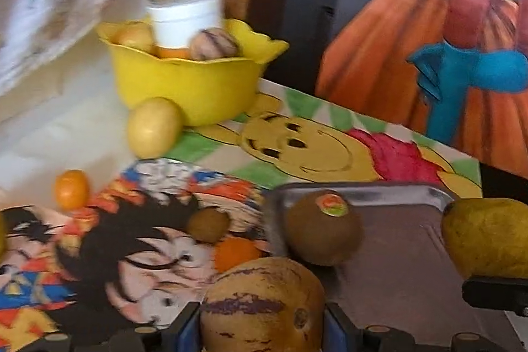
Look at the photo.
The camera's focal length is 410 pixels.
**Question:** In a left-right flipped copy of this picture, which side would the striped brown-yellow melon fruit located at (262, 309) be on relative to the yellow fruit located at (155, 124), left or right? Answer in JSON.
**Answer:** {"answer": "left"}

**Question:** If a sensor reports each object's distance from the lens in meters, which reading would be lower, the striped brown-yellow melon fruit located at (262, 309) or the rough brown round fruit located at (324, 229)? Answer in JSON.
**Answer:** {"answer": "the striped brown-yellow melon fruit"}

**Question:** If the rough brown round fruit located at (324, 229) is nudged a bit to the left in the camera view, does the horizontal gap between it and the yellow fruit located at (155, 124) shrink? Answer in JSON.
**Answer:** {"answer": "yes"}

